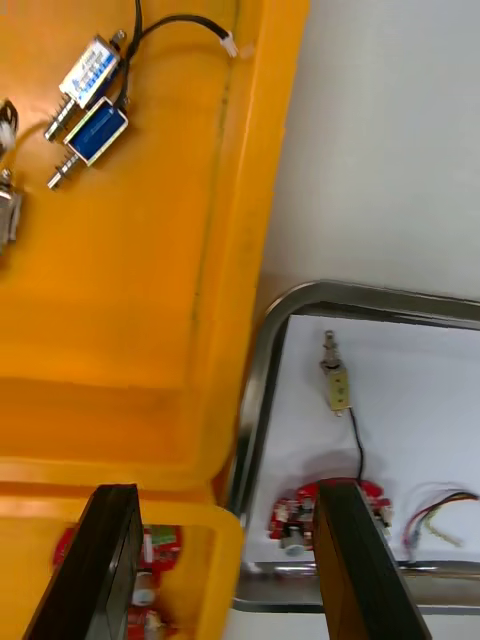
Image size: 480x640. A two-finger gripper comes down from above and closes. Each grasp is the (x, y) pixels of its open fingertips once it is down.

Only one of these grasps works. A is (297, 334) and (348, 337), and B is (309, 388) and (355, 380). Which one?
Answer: B

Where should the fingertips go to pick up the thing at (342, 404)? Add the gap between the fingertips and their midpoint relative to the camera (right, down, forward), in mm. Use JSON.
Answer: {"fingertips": [[306, 388], [358, 376]], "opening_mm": 35, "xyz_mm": [68, 48, 259]}

